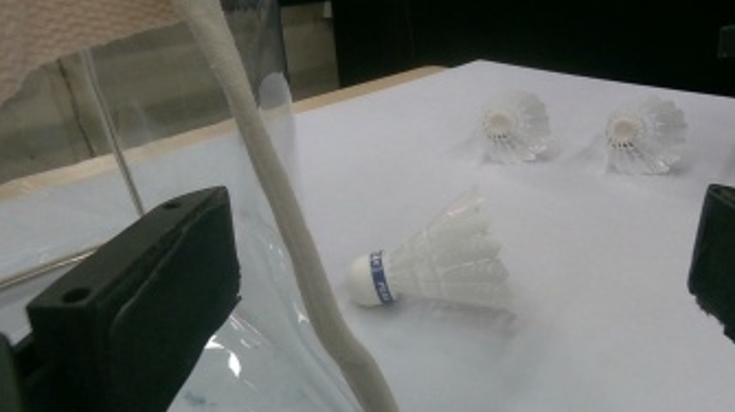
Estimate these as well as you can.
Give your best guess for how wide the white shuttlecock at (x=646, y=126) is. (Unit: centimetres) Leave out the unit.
6.2

